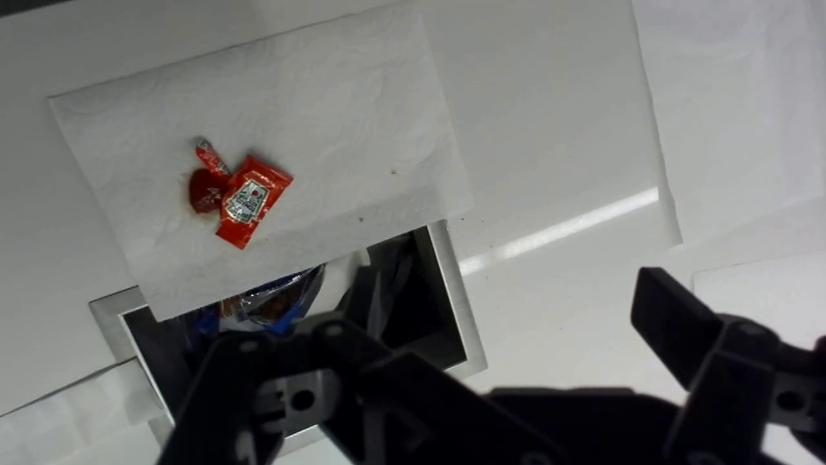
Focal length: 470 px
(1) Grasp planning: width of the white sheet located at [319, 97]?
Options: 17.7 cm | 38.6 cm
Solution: 17.7 cm
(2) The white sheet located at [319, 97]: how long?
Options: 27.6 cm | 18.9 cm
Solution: 27.6 cm
